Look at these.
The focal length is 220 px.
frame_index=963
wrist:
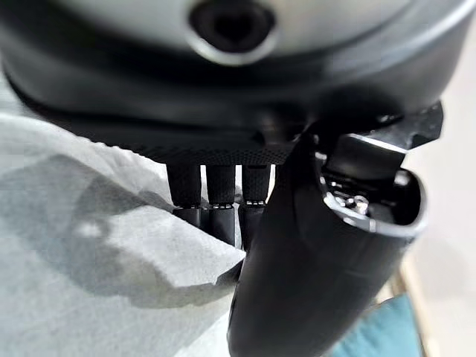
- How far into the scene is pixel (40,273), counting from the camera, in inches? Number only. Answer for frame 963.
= 3
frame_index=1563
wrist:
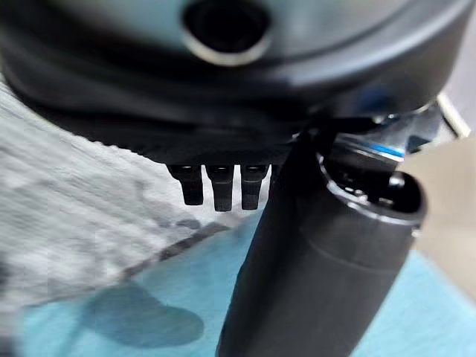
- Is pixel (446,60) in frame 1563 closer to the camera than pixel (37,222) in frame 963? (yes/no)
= yes
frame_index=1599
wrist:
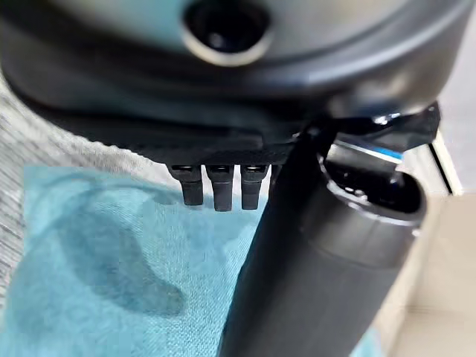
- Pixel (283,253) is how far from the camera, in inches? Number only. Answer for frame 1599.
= 3
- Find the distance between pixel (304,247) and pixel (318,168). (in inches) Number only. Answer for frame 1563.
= 1
